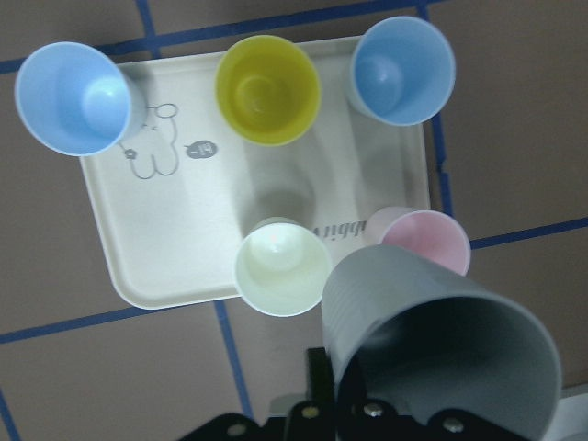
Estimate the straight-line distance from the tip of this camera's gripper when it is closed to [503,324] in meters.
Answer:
0.071

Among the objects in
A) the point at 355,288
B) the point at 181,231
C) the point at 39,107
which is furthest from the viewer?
the point at 181,231

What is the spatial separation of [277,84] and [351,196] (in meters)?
0.123

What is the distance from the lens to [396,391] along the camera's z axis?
7.67 inches

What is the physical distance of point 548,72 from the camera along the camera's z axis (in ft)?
1.320

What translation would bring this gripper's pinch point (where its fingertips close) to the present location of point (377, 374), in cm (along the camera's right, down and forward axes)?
(2.7, 1.6, 4.6)

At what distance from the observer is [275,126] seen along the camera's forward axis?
1.193ft

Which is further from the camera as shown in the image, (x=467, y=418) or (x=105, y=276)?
(x=105, y=276)

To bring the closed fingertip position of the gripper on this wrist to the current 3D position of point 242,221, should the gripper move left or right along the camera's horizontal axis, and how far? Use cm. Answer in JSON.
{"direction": "left", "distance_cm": 6.4}

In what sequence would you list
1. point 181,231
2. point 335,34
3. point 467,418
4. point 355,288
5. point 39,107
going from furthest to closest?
point 181,231
point 335,34
point 39,107
point 355,288
point 467,418

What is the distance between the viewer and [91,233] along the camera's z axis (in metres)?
0.396

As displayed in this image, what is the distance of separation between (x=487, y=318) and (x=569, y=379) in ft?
1.295

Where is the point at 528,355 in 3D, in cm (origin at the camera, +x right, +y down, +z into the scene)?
(8.6, 4.9, 15.7)

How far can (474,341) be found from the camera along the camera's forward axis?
18.9 centimetres

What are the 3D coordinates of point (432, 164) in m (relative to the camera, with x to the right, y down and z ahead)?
(0.131, -0.055, 0.410)

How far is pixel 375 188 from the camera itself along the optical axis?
1.333 feet

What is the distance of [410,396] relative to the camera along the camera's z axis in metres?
0.189

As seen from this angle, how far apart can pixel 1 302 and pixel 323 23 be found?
1.292 ft

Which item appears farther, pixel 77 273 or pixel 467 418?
pixel 77 273

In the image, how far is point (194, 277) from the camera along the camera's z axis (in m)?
0.411

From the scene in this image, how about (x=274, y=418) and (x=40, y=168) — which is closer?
(x=274, y=418)

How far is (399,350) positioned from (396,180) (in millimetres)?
220

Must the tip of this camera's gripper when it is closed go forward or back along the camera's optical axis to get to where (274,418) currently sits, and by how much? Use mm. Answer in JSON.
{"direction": "back", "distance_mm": 40}

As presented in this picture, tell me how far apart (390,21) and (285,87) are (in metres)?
0.105

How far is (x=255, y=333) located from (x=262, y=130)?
20.4 centimetres

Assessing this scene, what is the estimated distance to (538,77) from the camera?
403 mm

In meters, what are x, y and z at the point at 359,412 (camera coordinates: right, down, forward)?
(0.017, 0.050, 0.113)
